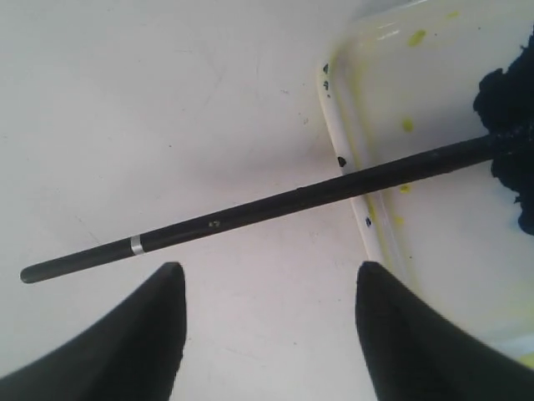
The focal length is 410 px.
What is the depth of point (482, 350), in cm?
7.4
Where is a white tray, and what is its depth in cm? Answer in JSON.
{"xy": [347, 168], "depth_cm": 21.3}
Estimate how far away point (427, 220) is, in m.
0.22
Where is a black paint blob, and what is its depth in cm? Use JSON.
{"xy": [509, 125], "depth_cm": 21.8}
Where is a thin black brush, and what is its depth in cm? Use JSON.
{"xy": [275, 204], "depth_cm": 19.9}
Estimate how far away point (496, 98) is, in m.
0.22
